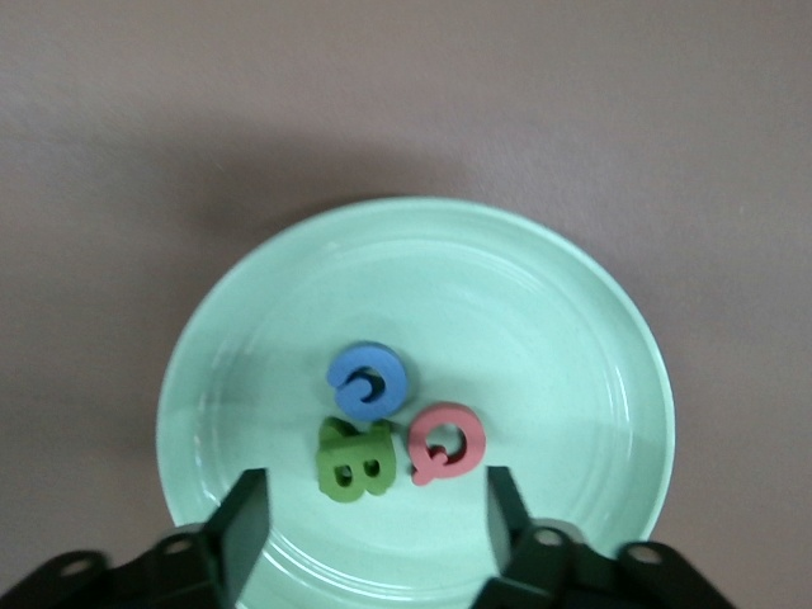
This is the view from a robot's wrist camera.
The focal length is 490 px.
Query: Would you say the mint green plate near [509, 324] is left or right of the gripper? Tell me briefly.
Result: Hmm, right.
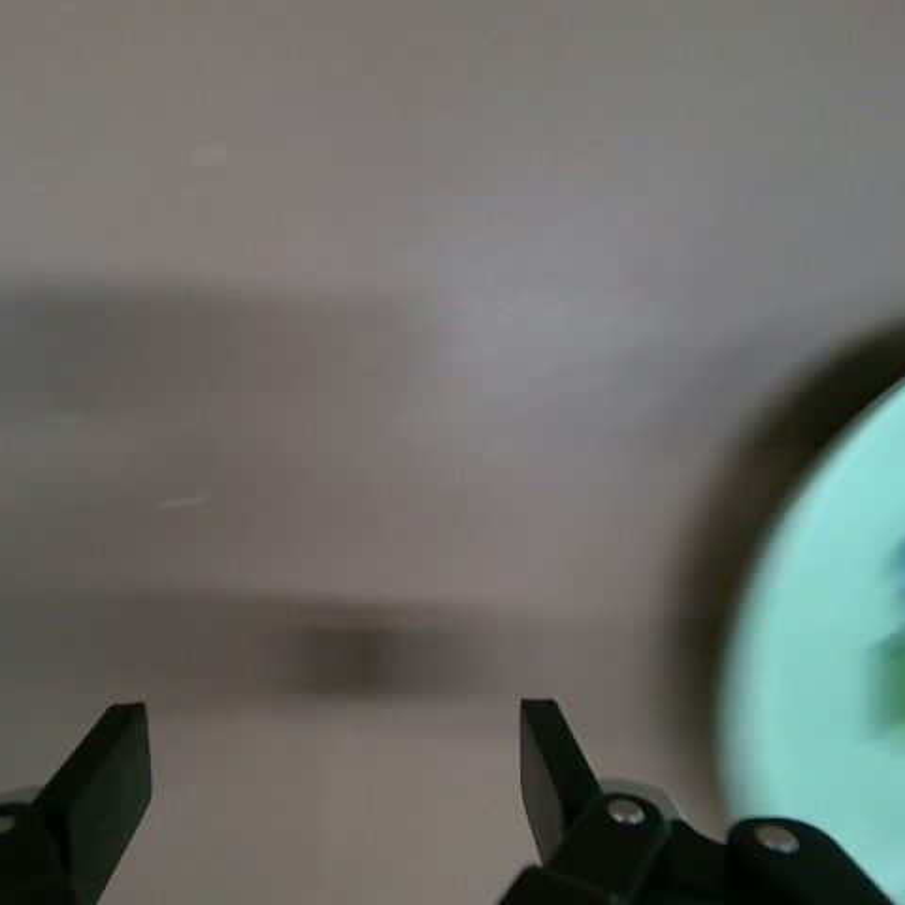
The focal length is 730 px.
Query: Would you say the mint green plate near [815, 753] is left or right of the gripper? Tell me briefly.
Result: Hmm, right.
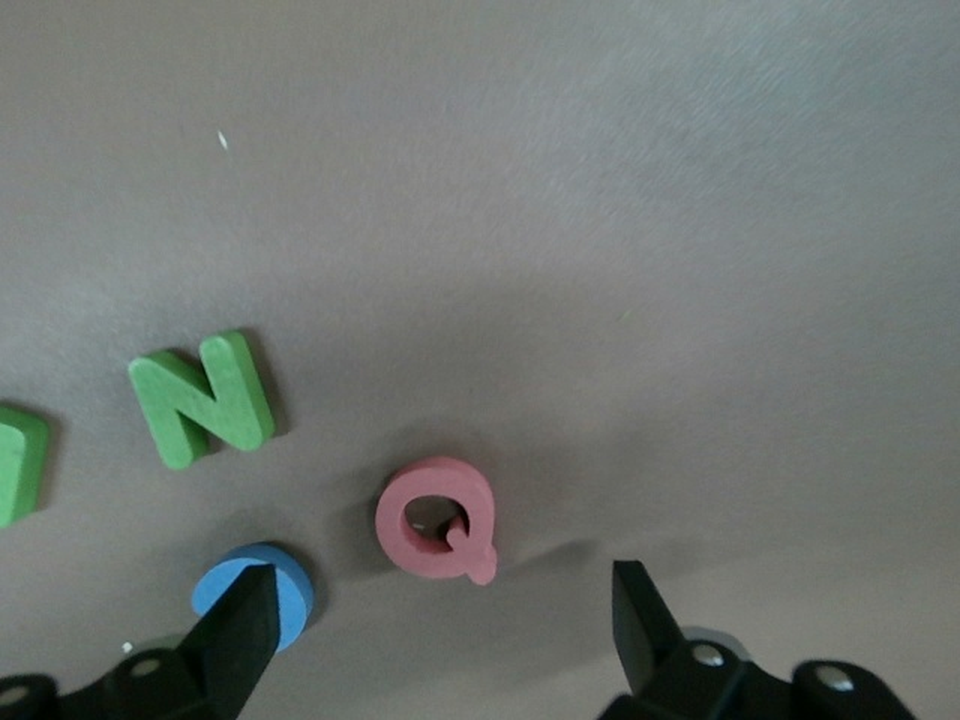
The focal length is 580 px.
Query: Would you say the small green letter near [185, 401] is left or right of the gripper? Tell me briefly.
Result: Hmm, left.
